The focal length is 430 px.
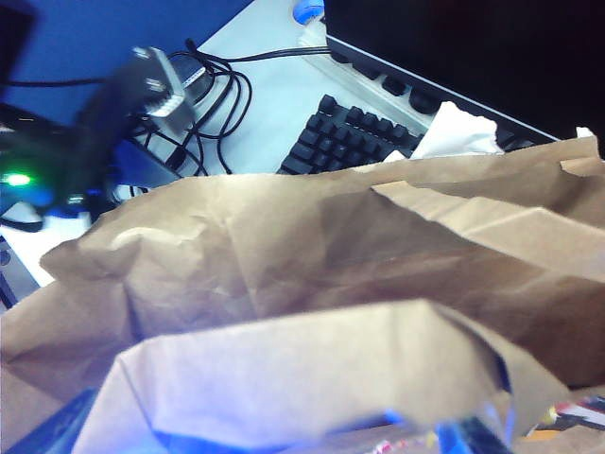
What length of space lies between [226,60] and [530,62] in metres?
0.414

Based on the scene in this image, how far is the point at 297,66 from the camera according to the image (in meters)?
0.602

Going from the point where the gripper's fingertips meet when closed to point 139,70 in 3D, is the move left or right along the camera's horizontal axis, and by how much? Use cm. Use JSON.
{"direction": "left", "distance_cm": 9.6}

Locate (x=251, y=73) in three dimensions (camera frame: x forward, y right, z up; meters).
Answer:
(0.607, -0.079, 0.214)

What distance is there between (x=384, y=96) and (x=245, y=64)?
0.700 ft

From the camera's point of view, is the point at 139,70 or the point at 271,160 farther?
the point at 271,160

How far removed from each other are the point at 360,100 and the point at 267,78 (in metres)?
0.138

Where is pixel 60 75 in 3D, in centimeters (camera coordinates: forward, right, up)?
(50.5, -28.9, 17.6)

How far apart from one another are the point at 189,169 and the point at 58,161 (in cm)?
28.1

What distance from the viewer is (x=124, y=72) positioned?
27.4 cm

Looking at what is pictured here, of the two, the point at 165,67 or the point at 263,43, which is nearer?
the point at 165,67

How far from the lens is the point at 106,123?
27.8 cm

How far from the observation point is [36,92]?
0.496 meters

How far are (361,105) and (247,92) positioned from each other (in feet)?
0.524

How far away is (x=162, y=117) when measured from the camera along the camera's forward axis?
0.267 metres

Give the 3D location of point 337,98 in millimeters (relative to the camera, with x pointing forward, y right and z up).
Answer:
(573, 39, 169)

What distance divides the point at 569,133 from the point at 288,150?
1.025 feet

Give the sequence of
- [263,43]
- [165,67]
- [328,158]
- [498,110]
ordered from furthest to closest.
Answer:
[263,43], [328,158], [498,110], [165,67]

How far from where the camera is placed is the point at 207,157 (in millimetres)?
561

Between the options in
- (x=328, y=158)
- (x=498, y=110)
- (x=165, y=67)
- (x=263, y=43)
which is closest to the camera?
(x=165, y=67)

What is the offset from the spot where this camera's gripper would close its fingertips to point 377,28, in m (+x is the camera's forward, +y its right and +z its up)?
(0.282, 0.070, 0.209)

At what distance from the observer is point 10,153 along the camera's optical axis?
25.7cm

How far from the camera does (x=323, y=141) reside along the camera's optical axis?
1.662ft

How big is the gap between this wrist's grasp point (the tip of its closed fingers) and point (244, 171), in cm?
47.1

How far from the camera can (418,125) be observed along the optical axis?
1.678ft

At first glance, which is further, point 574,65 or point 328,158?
point 328,158
